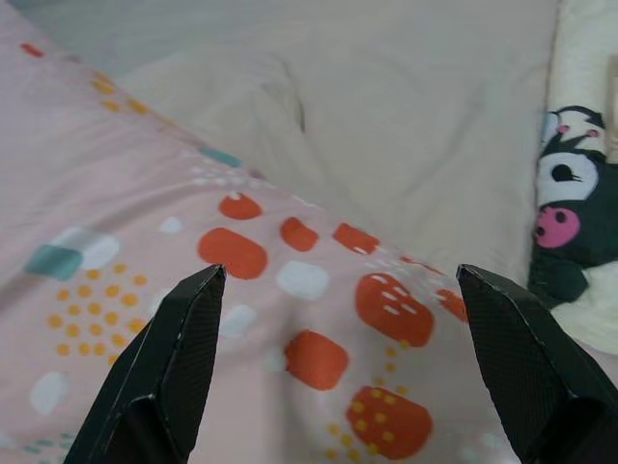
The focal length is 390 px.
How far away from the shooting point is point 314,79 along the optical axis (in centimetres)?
58.1

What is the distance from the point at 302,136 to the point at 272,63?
14.5cm

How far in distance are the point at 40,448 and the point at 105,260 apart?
0.086 m

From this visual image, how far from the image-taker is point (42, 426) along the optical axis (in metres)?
0.176

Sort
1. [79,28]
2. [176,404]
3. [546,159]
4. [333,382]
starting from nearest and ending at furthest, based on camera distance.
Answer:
[176,404], [333,382], [546,159], [79,28]

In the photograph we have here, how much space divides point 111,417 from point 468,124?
0.497 metres

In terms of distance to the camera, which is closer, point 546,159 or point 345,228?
point 345,228

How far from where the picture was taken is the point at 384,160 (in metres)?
0.475

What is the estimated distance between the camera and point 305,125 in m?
0.541

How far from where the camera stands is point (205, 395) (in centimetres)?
8.9

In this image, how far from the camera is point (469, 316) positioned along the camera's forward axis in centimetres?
10.8

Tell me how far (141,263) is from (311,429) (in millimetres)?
114

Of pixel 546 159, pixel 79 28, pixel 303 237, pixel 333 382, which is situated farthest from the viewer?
pixel 79 28

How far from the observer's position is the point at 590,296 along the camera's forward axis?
12.52 inches

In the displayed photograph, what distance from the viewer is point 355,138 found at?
0.509m

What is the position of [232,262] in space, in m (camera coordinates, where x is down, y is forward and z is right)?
(0.018, 0.204, -0.040)

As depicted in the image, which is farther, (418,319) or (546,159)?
(546,159)

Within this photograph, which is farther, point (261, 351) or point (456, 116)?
point (456, 116)

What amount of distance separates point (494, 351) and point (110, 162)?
23.1 cm

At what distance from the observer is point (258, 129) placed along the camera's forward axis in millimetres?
488

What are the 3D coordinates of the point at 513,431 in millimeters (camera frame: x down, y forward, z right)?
(43, 82, 43)

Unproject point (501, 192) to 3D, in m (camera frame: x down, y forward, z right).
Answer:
(-0.036, 0.406, 0.200)
